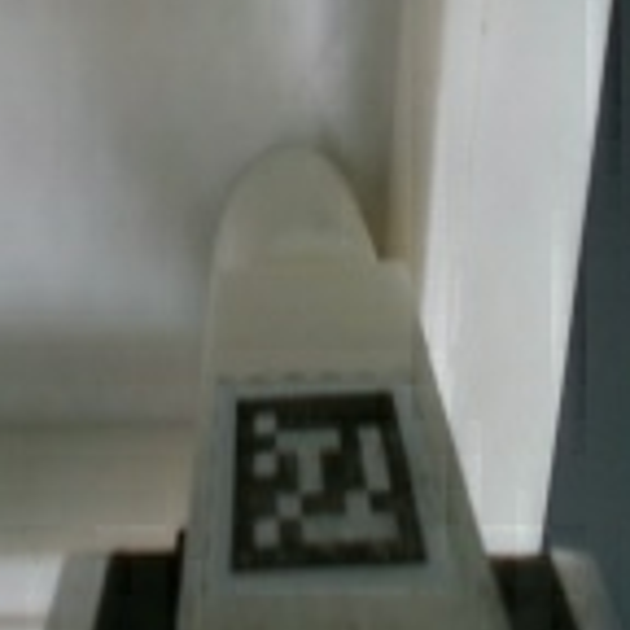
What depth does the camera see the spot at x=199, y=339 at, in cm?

14.0 centimeters

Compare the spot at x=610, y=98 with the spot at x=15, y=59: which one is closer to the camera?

the spot at x=15, y=59

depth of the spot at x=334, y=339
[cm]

8.7 centimeters

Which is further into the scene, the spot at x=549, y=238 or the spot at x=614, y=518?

the spot at x=614, y=518

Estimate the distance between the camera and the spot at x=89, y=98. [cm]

12.6 centimeters

